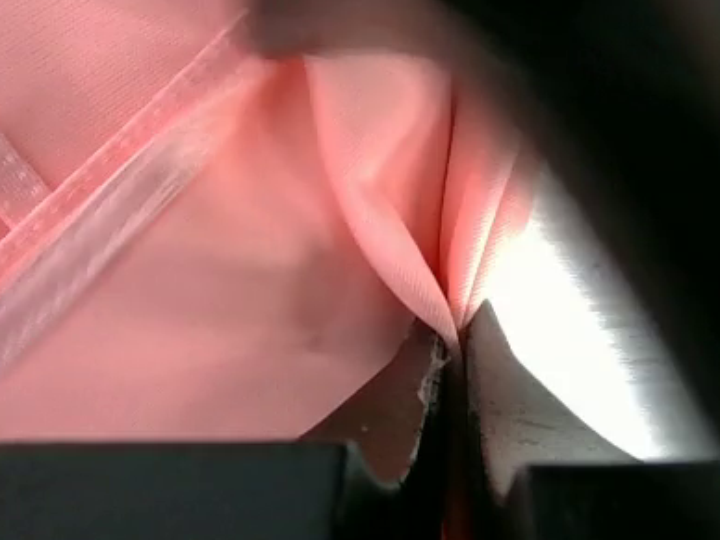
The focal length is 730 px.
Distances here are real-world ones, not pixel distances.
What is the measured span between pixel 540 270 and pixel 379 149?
4.2 centimetres

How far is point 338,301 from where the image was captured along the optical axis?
0.137m

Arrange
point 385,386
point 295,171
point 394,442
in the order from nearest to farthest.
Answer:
point 394,442 → point 385,386 → point 295,171

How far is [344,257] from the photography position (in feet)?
0.441

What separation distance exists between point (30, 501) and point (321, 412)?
10.5 cm

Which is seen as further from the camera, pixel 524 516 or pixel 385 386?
pixel 385 386

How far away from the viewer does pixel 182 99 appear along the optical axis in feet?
0.389

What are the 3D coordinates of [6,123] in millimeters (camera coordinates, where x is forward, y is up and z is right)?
(112, 21, -51)

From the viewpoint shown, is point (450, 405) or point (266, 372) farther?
point (266, 372)

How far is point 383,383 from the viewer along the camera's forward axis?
0.345ft

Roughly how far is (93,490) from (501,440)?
0.054 meters

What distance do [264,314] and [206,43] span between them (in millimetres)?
47

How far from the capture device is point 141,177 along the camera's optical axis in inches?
4.68

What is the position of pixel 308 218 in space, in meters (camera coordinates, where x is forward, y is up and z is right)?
(0.131, 0.009, -0.009)

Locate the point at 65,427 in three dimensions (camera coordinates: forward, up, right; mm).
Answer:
(125, -25, -46)

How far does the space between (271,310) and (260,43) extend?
46mm

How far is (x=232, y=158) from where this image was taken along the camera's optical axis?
126mm

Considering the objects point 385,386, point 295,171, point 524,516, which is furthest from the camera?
point 295,171

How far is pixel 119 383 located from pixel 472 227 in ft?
0.209

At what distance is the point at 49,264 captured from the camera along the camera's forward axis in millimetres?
116

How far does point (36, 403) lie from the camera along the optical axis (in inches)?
4.79

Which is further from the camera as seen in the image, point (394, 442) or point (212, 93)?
point (212, 93)

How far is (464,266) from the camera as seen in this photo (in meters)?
0.128
